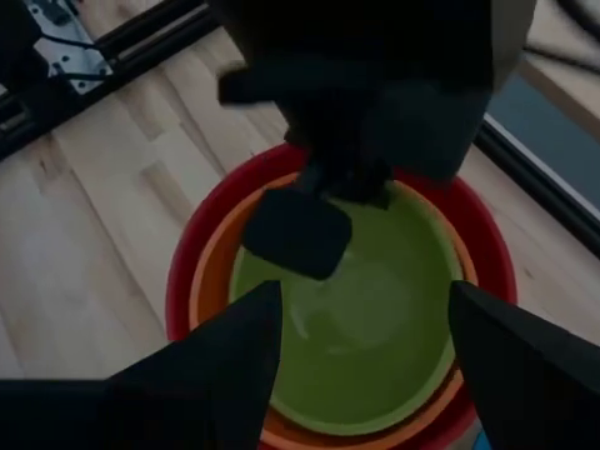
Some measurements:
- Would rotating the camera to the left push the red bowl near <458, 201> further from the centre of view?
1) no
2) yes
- 2) yes
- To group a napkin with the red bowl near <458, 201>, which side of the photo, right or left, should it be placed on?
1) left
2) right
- 2) right
